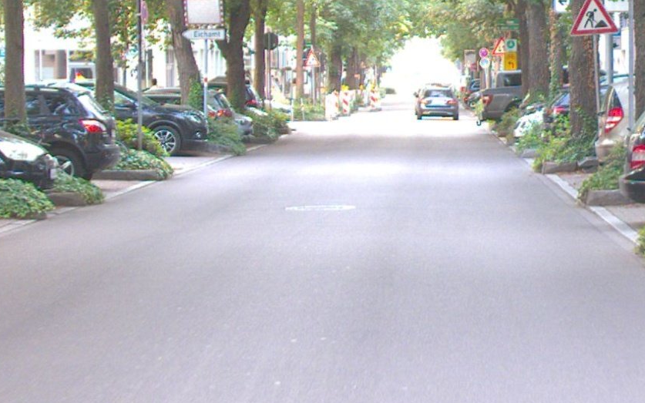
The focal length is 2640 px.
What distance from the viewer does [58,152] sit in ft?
109

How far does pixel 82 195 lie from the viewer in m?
35.2

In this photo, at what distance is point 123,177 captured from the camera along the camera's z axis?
36460mm

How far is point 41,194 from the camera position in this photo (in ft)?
104

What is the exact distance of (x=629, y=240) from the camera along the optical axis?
82.4 ft

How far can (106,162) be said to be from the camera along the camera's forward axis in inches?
1597

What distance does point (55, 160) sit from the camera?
32.6 meters

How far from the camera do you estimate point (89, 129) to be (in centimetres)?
4052
